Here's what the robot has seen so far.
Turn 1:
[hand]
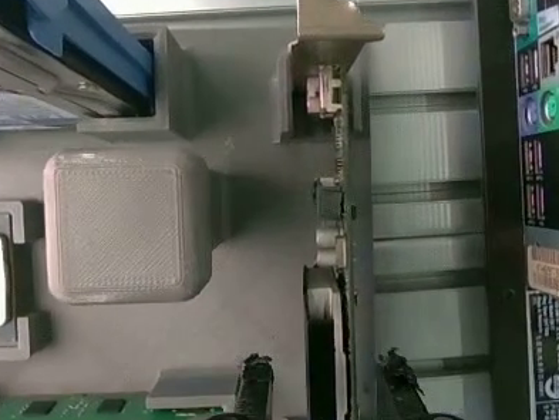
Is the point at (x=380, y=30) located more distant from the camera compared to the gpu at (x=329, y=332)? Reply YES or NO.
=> NO
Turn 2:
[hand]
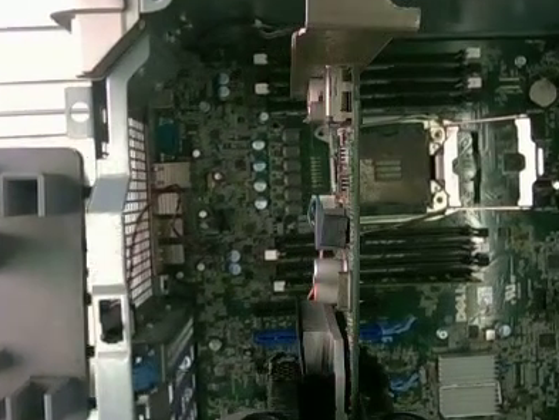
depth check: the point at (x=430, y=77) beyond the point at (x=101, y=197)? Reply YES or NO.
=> YES
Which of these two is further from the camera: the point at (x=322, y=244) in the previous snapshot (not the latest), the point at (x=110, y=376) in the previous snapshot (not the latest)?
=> point at (x=110, y=376) in the previous snapshot (not the latest)
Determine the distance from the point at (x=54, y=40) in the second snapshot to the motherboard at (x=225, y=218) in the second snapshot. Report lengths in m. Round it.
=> 0.18
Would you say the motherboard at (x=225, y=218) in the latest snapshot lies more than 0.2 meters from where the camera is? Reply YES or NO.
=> YES
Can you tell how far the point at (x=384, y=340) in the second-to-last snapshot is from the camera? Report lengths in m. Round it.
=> 0.25
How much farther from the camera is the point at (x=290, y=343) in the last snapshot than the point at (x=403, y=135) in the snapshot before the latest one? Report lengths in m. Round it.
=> 0.16
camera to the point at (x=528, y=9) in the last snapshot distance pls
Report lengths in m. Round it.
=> 0.32
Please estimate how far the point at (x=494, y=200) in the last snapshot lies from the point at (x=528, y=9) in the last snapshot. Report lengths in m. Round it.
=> 0.13
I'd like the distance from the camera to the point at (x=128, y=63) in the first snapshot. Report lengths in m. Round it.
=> 0.18
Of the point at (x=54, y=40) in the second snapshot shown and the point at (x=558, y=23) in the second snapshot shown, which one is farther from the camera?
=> point at (x=54, y=40) in the second snapshot shown
